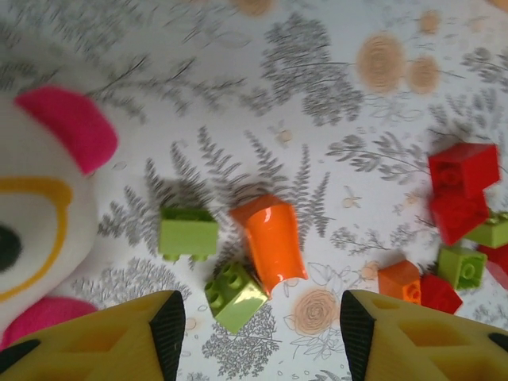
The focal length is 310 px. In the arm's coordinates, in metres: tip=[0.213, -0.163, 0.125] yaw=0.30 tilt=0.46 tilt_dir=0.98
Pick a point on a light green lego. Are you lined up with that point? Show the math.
Light green lego: pixel (189, 230)
Going straight down, the gripper lands at: (207, 229)
Gap right in the image: about -0.009 m
Gap up in the image: about 0.001 m
Image right, in the arm's axes = (cos(yaw), sin(yaw)) = (cos(0.30), sin(0.30)) = (0.955, 0.296)
Image up, in the arm's axes = (-sin(yaw), cos(yaw)) = (-0.296, 0.955)
Move = gap right * image right + gap up * image up = -0.009 * (0.955, 0.296) + 0.001 * (-0.296, 0.955) = (-0.009, -0.002) m
Goal = tip + move = (0.213, -0.163) + (-0.009, -0.002) = (0.204, -0.165) m
Distance to move = sqrt((-0.009)^2 + (-0.002)^2) = 0.009 m
Lined up (within 0.02 m)? 0.009 < 0.02, so yes
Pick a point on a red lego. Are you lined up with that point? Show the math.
Red lego: pixel (466, 168)
Going straight down, the gripper lands at: (207, 229)
Gap right in the image: about 0.196 m
Gap up in the image: about 0.024 m
Image right, in the arm's axes = (cos(yaw), sin(yaw)) = (cos(0.30), sin(0.30)) = (0.955, 0.296)
Image up, in the arm's axes = (-sin(yaw), cos(yaw)) = (-0.296, 0.955)
Move = gap right * image right + gap up * image up = 0.196 * (0.955, 0.296) + 0.024 * (-0.296, 0.955) = (0.180, 0.081) m
Goal = tip + move = (0.213, -0.163) + (0.180, 0.081) = (0.393, -0.082) m
Distance to move = sqrt(0.180^2 + 0.081^2) = 0.197 m
Lined up (within 0.02 m)? 0.197 >= 0.02, so no
